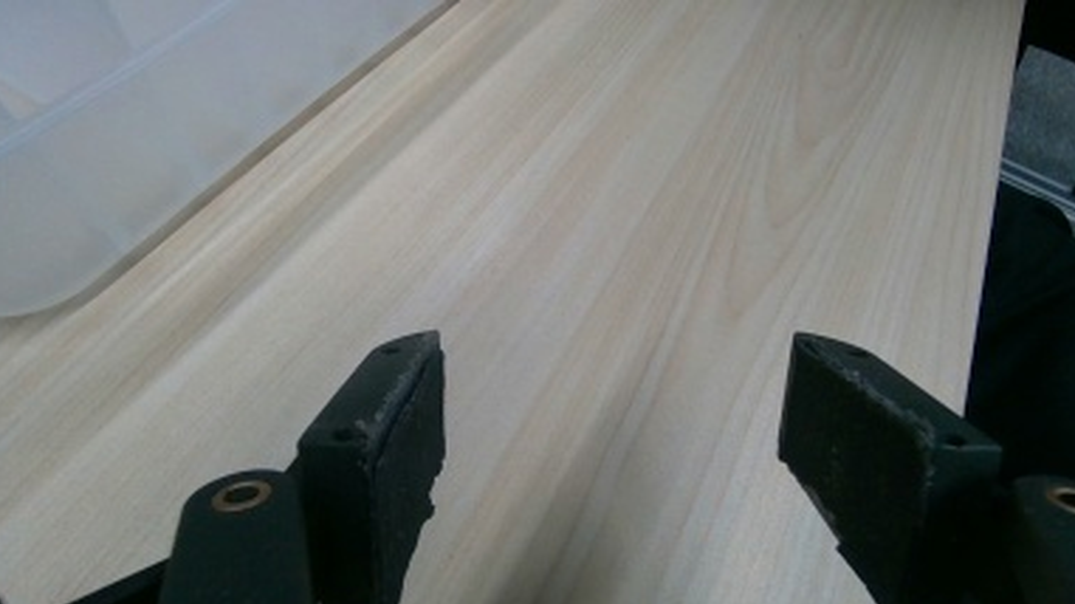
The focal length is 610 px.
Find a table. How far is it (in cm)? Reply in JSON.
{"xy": [641, 213], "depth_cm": 19.2}
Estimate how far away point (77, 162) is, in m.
0.126
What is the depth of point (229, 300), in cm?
16.0
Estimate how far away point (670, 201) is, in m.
0.197
